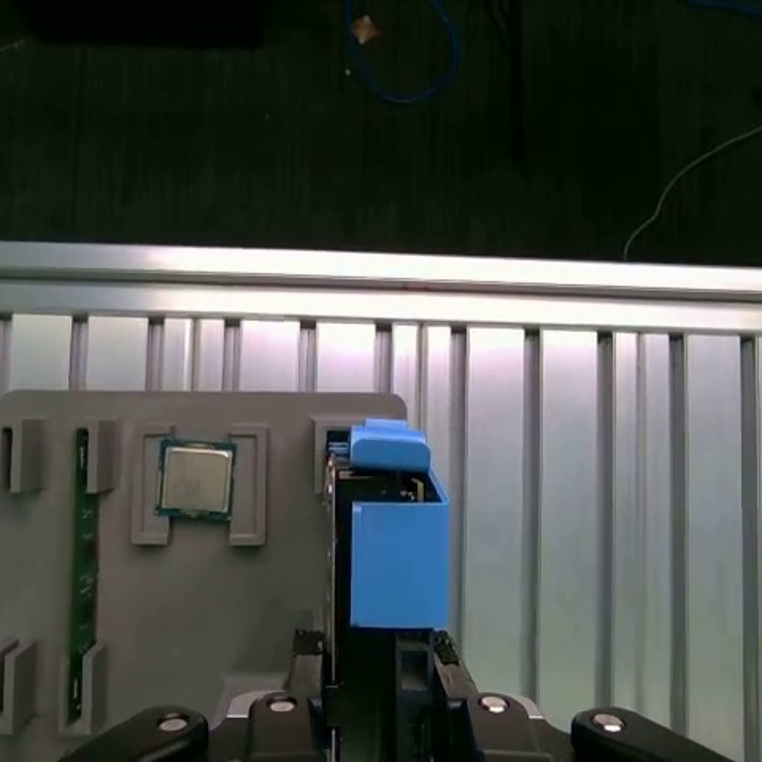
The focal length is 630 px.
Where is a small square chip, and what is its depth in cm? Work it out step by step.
Location: (196, 469)
Edge pixels: (192, 518), (198, 442)
Size in the image = sqrt((198 - 192)^2 + (518 - 442)^2) = 76 px
Physical size ≈ 3.7 cm
Depth = focal length * physical size / size in the image = 630 * 3.7 / 76 = 30.7 cm
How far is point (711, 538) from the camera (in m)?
0.330
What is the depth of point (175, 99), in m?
1.148
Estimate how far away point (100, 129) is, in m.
1.140
